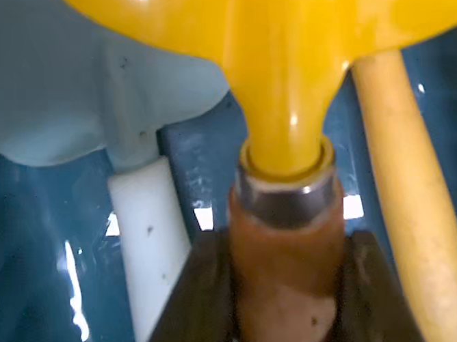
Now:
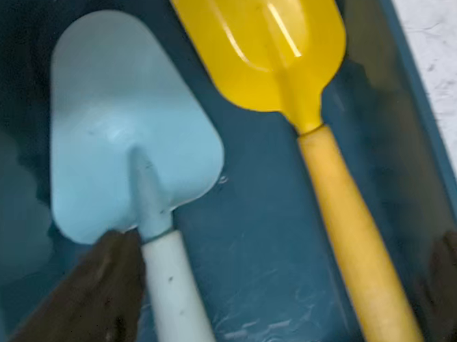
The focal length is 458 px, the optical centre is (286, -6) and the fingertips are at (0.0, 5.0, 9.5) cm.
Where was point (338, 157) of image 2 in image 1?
[404, 83]
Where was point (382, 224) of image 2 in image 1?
[451, 177]
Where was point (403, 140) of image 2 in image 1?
out of view
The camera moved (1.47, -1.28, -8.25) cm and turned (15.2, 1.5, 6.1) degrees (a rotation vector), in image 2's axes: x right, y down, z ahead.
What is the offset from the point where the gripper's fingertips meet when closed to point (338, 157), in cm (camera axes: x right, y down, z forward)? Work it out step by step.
In image 1: (404, 83)
Lens distortion: small
Corrected for the turn = (404, 83) rotated by (-15.2, -1.5, -6.1) degrees = (417, 204)
Shift in x = 417 − 338 = 79 px
Pixels from centre = 417 − 286 = 131 px
Depth = (focal length × move right − pixels from centre × move ahead) ÷ shift = (458 × 1.47 − 131 × (-8.25)) ÷ 79 = (673.26 − (-1080.75)) ÷ 79 = 1754.01 ÷ 79 = 22.2 cm
Right of the camera ≈ 2.5 cm
Down from the camera ≈ 7.4 cm
Offset = (right, down, depth) − fingertips = (2.5, 7.4, 22.2) − (0.0, 5.0, 9.5) = (2.5, 2.4, 12.7) cm
Between the fingers? no
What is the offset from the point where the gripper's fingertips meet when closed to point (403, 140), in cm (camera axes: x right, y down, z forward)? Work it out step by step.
In image 1: out of view, so can't triangulate
Depth ≈ 20.9 cm
Right of the camera ≈ 5.3 cm
Down from the camera ≈ 6.3 cm
Offset = (right, down, depth) − fingertips = (5.3, 6.3, 20.9) − (0.0, 5.0, 9.5) = (5.3, 1.3, 11.4) cm
Between the fingers? no
